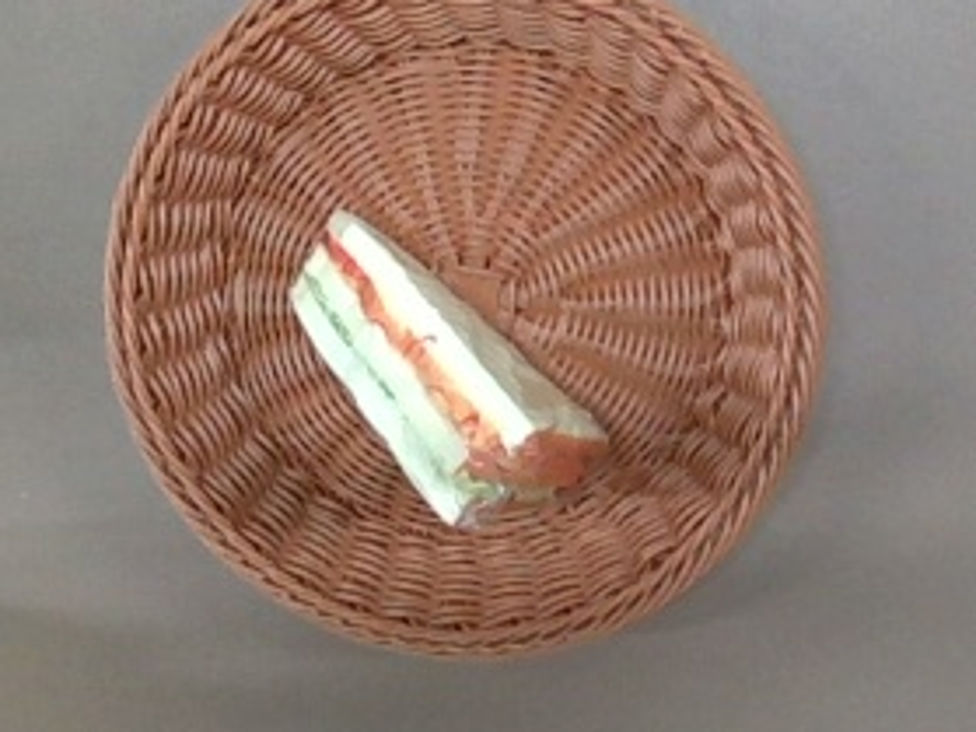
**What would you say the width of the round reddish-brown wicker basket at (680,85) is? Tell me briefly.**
It's about 29.2 cm across.

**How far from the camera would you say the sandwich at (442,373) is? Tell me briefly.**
51.0 cm from the camera.

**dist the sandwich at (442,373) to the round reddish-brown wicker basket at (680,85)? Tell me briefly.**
It's about 15.2 cm.

